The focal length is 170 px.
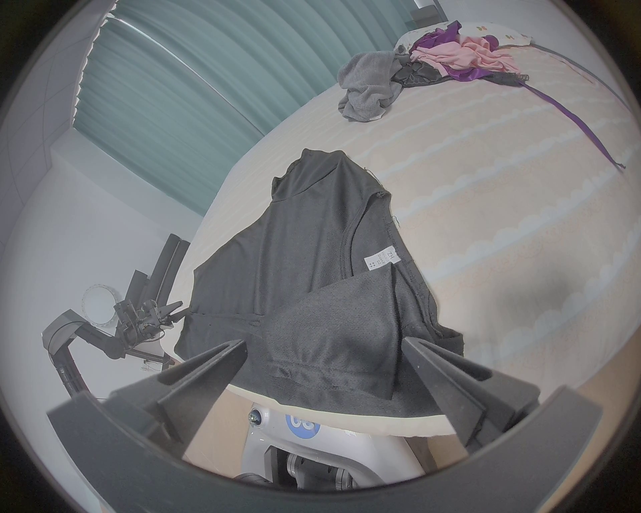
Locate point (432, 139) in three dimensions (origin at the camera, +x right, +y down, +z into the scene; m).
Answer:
(0.159, -0.166, 0.188)

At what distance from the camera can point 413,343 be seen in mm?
80

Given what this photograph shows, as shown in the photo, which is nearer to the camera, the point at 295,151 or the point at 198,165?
the point at 295,151

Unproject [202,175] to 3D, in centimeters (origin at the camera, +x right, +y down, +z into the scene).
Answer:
(-144.2, -99.6, 174.6)

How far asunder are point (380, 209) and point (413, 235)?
0.051m

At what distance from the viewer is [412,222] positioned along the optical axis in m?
0.163

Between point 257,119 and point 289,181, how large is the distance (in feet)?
4.889

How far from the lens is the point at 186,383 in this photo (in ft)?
0.143

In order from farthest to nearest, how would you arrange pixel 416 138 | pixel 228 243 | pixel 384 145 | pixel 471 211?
pixel 228 243 → pixel 384 145 → pixel 416 138 → pixel 471 211

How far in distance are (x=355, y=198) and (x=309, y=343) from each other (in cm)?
18.0

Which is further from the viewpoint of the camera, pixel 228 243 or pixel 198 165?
pixel 198 165

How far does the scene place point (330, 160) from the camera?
29.2cm

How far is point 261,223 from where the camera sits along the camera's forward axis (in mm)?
352

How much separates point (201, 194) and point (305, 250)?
2.528 meters

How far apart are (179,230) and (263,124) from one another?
1.796 meters

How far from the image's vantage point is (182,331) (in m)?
0.400

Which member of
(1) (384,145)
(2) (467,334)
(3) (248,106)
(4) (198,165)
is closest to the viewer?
(2) (467,334)

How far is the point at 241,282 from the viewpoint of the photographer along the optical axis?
298 millimetres

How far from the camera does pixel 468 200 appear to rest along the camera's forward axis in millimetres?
133

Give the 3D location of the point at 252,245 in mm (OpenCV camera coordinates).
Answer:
(-137, -23, 335)

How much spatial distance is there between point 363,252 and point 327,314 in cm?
7.3

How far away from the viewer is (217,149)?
4.866 ft

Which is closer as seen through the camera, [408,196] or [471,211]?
[471,211]
